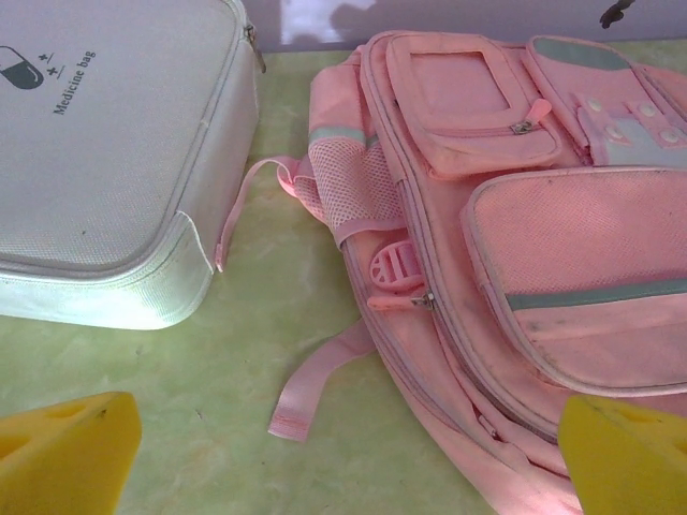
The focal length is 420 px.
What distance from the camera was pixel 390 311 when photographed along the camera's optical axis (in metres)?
0.26

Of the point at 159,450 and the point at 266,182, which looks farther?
the point at 266,182

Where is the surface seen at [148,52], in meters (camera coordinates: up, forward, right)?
(0.138, 0.282, -0.131)

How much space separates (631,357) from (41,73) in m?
0.38

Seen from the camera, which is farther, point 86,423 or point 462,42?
point 462,42

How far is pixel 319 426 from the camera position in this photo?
27.9cm

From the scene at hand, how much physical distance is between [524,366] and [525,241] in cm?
7.3

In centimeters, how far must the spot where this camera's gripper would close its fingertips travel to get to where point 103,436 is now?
5.0

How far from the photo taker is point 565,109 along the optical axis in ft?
1.06

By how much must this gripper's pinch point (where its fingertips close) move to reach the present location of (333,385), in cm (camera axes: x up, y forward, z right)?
(-5.9, 19.7, -0.8)

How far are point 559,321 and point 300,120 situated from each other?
0.930 feet

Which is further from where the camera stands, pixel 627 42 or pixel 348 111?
pixel 627 42

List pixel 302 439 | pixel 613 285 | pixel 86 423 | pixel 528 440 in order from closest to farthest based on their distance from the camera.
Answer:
pixel 86 423
pixel 528 440
pixel 613 285
pixel 302 439

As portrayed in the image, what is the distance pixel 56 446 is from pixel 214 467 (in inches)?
8.61

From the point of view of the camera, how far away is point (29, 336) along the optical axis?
0.924 ft

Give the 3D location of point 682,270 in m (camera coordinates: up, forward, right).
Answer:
(-0.008, 0.255, 0.207)

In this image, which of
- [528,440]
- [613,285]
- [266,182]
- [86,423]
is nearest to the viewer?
[86,423]

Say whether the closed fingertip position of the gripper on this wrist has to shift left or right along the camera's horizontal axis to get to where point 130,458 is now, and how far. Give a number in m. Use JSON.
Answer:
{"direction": "left", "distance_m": 0.048}

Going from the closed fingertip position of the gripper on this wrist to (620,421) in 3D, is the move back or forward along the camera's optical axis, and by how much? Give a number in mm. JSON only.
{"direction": "back", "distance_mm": 19}

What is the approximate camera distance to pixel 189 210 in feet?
0.78

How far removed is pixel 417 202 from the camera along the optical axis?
27.4 cm

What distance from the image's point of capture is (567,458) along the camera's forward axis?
0.09 m

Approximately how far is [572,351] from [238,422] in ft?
0.67

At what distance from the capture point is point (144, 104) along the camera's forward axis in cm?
26.3

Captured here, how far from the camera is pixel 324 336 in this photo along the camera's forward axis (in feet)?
1.01

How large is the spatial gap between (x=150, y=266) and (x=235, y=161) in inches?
4.42

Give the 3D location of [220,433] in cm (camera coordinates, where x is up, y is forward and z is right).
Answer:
(-11.4, 27.0, -7.9)
